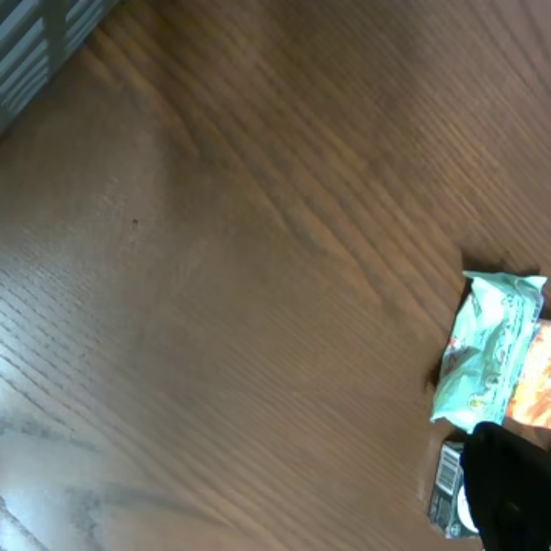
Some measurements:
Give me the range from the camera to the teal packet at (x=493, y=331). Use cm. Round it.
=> The camera is 33 cm from the teal packet at (x=493, y=331).
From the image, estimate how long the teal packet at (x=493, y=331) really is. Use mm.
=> Estimated 109 mm.
